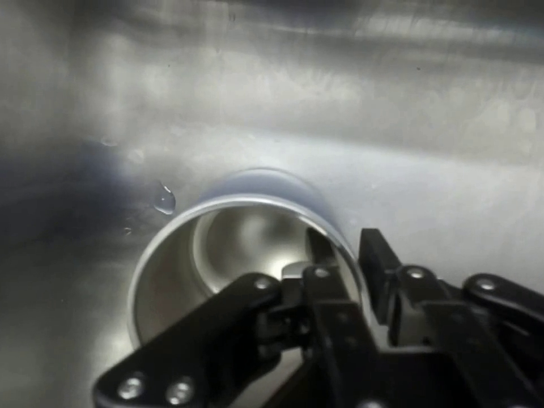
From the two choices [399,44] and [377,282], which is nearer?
[377,282]

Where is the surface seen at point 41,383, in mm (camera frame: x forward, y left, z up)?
(226, 126, -98)

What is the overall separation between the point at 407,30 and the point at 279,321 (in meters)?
0.17

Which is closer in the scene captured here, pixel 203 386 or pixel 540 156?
pixel 203 386

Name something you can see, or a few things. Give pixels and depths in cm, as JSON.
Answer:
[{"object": "sink", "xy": [453, 198], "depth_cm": 23.0}, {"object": "cup", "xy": [266, 180], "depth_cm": 22.1}]

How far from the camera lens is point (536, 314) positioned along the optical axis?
10.7 centimetres

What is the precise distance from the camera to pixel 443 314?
0.10 metres

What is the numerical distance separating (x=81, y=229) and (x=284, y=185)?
120 millimetres

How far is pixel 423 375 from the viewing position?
88mm

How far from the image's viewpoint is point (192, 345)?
9.4 centimetres

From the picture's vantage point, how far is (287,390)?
8.4 cm

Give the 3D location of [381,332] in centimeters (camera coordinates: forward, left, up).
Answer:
(24.5, -6.4, -7.6)

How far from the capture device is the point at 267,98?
22.6 cm

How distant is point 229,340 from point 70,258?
171 mm

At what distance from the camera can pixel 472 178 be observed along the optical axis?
227 mm

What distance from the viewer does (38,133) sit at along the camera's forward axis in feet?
0.64

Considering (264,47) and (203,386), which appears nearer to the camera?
(203,386)

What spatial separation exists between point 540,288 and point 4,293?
0.28m
